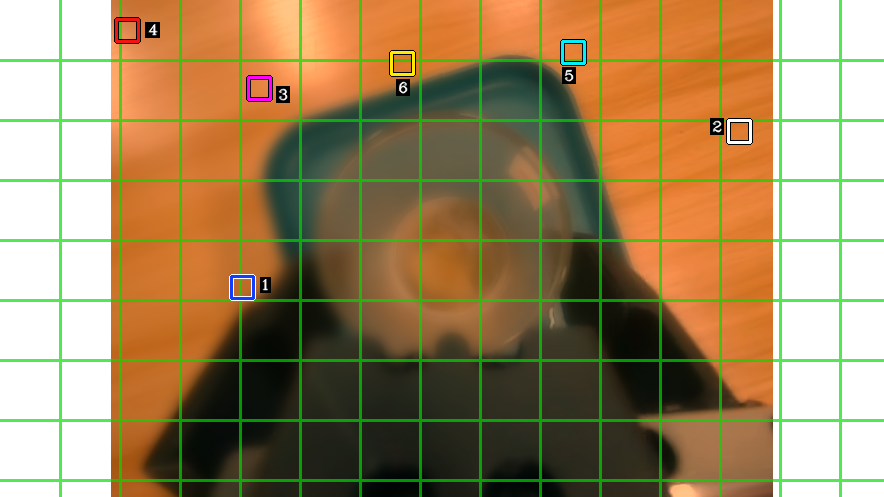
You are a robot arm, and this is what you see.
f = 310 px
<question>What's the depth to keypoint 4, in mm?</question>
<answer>215 mm</answer>
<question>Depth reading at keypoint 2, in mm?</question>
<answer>173 mm</answer>
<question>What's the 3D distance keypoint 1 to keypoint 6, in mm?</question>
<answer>163 mm</answer>
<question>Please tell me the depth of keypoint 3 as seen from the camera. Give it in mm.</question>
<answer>200 mm</answer>
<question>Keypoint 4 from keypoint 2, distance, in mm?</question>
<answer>395 mm</answer>
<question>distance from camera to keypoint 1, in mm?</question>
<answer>186 mm</answer>
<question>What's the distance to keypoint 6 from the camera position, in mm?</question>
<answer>194 mm</answer>
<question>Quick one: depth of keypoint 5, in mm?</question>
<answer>186 mm</answer>
